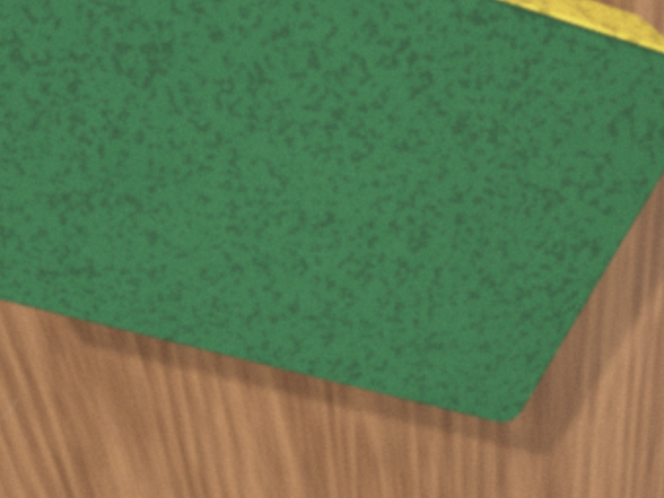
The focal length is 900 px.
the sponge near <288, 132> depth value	141 mm.
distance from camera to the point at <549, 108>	141 mm.
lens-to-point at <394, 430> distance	213 mm.
